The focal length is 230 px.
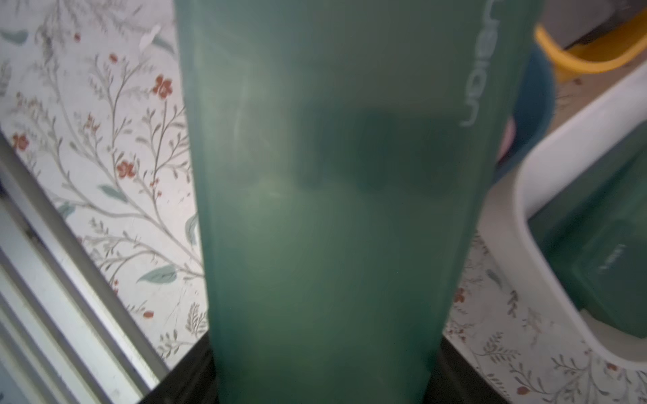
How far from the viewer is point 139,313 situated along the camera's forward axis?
0.650 feet

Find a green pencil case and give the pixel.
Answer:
(333, 209)

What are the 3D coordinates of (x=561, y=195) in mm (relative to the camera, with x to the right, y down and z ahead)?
(228, -2, 214)

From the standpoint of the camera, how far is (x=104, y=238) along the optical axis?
0.200 meters

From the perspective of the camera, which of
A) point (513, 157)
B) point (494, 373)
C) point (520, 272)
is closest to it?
point (513, 157)

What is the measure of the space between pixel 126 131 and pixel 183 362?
0.220 m

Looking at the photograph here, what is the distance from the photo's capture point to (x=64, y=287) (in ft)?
0.640

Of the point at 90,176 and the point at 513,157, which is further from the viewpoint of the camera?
the point at 90,176

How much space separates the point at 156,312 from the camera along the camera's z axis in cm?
19.9

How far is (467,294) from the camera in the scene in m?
0.214

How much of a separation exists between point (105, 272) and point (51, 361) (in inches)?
3.08

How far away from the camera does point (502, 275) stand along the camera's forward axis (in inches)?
8.56

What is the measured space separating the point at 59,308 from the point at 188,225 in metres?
0.124

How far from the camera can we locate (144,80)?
209 mm

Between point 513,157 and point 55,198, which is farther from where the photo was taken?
point 55,198

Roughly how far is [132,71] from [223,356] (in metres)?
0.254

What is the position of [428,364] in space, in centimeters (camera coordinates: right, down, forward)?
(3.6, 5.3, 7.6)

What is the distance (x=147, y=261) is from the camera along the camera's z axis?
0.659 ft
